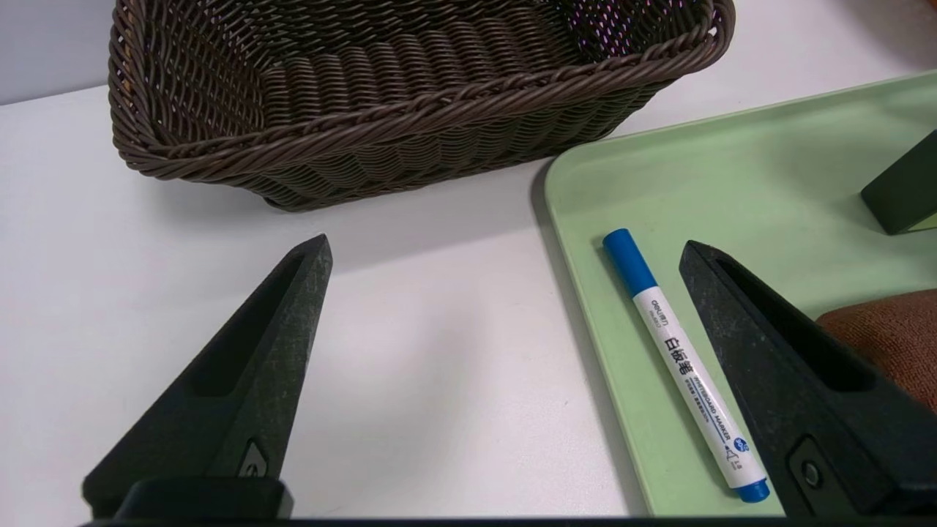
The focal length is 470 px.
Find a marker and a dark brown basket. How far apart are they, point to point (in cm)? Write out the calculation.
Marker: pixel (736, 462), depth: about 21.1 cm
Dark brown basket: pixel (320, 103), depth: about 32.7 cm
Difference in the image plane: about 30.1 cm
Depth difference = 32.7 - 21.1 = 11.6 cm
Distance = sqrt(difference in the image plane^2 + depth difference^2) = sqrt(30.1^2 + 11.6^2) = 32.3 cm
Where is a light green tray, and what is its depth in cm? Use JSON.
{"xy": [743, 181], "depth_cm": 29.2}
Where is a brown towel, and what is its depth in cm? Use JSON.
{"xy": [886, 328], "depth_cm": 20.5}
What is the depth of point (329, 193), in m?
0.286
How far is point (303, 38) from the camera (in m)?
0.343
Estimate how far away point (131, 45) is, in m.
0.232
